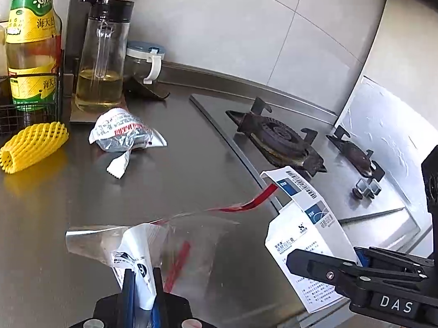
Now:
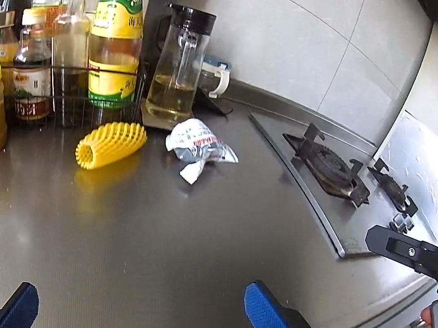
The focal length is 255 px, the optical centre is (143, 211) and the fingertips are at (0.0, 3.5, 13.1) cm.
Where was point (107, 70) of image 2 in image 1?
[24, 74]
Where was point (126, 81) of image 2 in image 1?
[43, 82]
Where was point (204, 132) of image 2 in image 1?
[125, 120]
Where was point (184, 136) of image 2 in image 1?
[105, 127]
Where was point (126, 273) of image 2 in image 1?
[57, 271]
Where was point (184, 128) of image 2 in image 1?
[105, 119]
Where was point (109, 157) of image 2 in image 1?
[29, 159]
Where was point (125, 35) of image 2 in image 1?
[35, 38]
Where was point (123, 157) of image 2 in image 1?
[44, 157]
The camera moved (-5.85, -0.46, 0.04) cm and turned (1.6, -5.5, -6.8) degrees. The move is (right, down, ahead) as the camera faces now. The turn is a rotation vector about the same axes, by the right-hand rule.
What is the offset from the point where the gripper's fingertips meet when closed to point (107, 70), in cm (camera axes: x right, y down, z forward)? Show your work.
Match in image 1: (24, 74)
Lens distortion: too large to triangulate
Depth ≈ 27.5 cm
Right of the camera ≈ -4.3 cm
Down from the camera ≈ -17.3 cm
Offset = (right, down, depth) - fingertips = (-4.3, -17.3, 27.5) - (0.0, 3.5, 13.1) = (-4.3, -20.8, 14.4) cm
Between the fingers? no
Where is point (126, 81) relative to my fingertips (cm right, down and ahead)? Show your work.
Match in image 1: (43, 82)
Lens distortion: too large to triangulate
Depth ≈ 29.7 cm
Right of the camera ≈ -2.2 cm
Down from the camera ≈ -16.8 cm
Offset = (right, down, depth) - fingertips = (-2.2, -16.8, 29.7) - (0.0, 3.5, 13.1) = (-2.2, -20.3, 16.6) cm
Between the fingers? no
